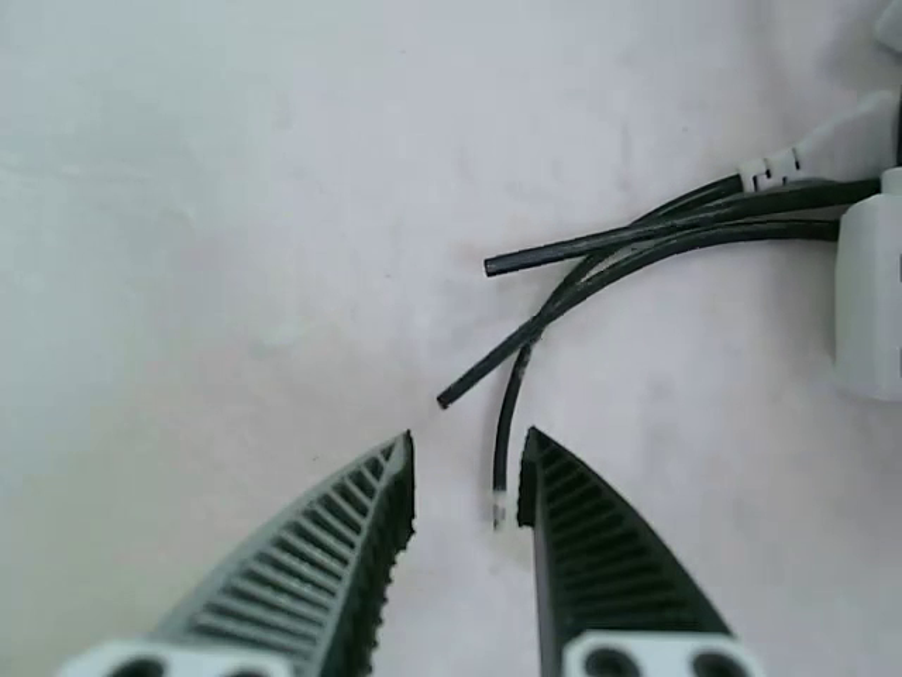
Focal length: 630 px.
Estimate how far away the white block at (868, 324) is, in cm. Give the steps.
True size ≈ 4.7 cm
Opposite edges: (868, 199), (868, 397)
Apparent size = 397 - 199 = 198 px
Depth = focal length × true size / apparent size = 630 × 4.7 / 198 = 15.0 cm
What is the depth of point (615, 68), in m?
0.183
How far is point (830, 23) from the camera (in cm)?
17.6
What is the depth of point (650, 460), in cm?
16.6
